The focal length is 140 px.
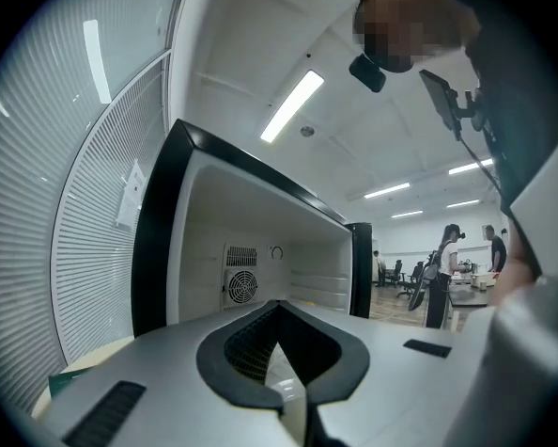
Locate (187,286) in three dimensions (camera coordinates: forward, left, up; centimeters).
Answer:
(24.0, 18.5, -12.6)

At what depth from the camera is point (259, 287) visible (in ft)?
1.215

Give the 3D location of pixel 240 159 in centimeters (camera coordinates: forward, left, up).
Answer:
(12.6, 3.5, 6.1)

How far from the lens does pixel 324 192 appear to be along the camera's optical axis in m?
4.100

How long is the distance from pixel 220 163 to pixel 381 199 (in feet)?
17.780

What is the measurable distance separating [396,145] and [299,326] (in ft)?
12.706

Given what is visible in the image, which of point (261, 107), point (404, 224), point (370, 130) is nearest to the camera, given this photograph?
point (261, 107)

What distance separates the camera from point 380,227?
536.1 cm

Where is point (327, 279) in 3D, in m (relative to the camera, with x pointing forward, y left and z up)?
(0.362, -0.133, -0.151)

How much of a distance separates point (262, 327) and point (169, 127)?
6.374ft

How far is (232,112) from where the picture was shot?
6.636 feet

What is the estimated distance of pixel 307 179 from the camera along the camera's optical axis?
12.323ft

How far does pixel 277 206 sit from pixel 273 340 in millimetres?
147

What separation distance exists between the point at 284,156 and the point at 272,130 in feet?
4.299

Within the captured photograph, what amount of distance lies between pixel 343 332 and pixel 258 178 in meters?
0.141

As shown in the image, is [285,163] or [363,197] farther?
[363,197]

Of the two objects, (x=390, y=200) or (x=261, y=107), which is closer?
(x=261, y=107)

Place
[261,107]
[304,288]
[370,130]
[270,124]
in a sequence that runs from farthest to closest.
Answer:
[370,130]
[261,107]
[270,124]
[304,288]

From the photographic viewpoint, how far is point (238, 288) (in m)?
0.309

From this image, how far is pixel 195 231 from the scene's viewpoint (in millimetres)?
269

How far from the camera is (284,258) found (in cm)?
45.4

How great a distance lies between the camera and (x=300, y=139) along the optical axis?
8.804ft
